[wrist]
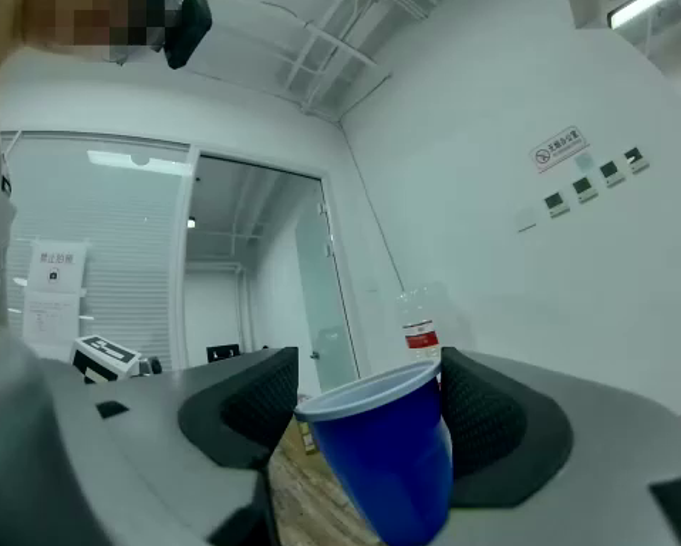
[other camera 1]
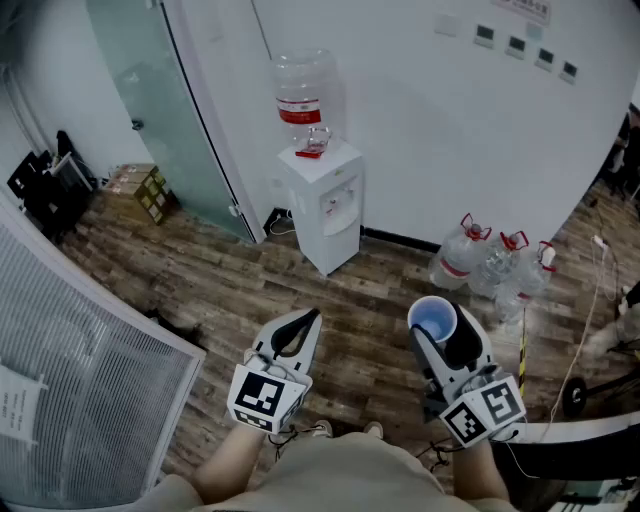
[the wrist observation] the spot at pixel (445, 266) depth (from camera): 42 in
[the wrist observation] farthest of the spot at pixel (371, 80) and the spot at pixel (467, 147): The spot at pixel (371, 80)
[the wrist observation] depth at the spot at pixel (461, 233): 38 in
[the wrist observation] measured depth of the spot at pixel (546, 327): 26 in
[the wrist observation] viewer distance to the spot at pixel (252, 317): 172 in
